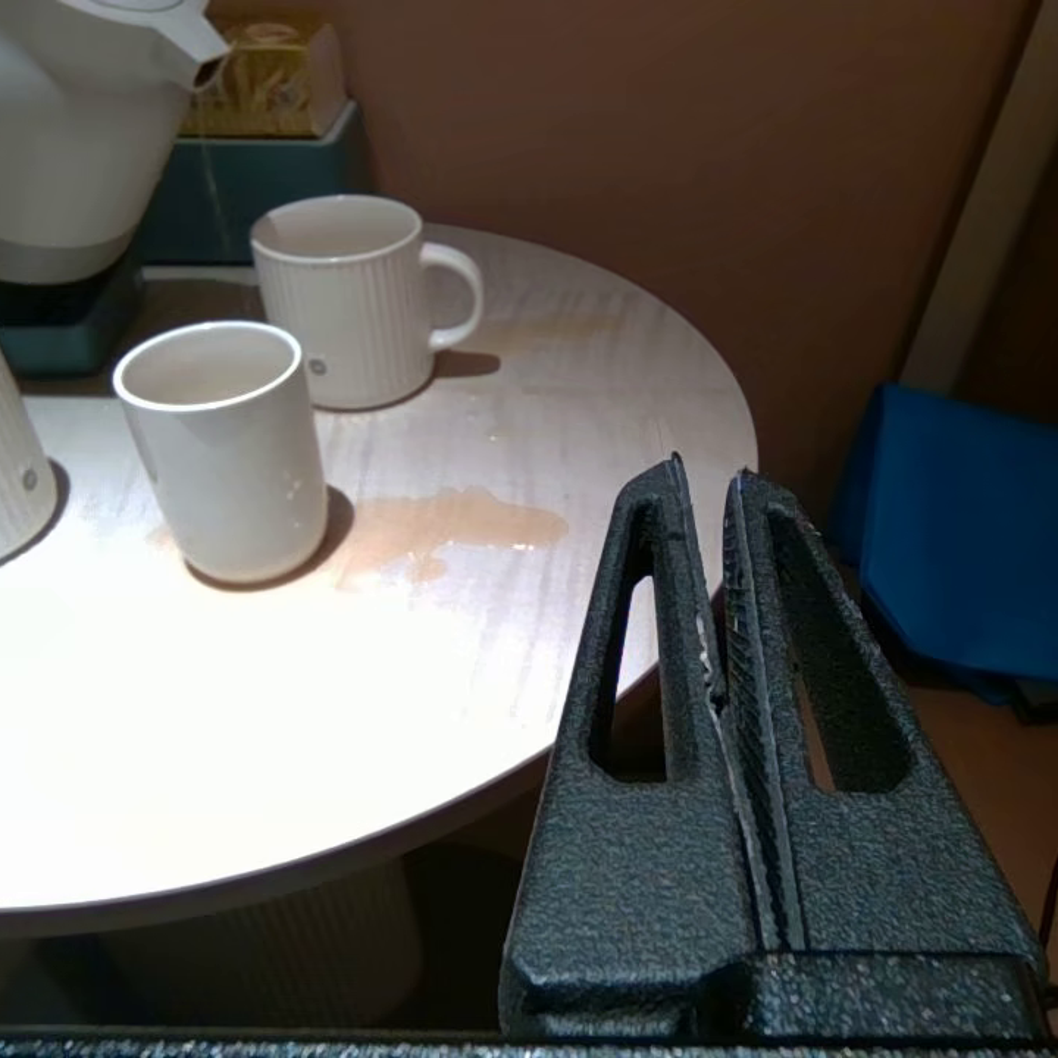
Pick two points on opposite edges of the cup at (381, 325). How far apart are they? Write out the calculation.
Physical span ≈ 12.8 cm
Edges: (349, 196), (399, 398)
Span in the image = sqrt((399 - 349)^2 + (398 - 196)^2) = 208 px
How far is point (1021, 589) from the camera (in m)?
0.80
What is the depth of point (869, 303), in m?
0.90
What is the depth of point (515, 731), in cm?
37.2
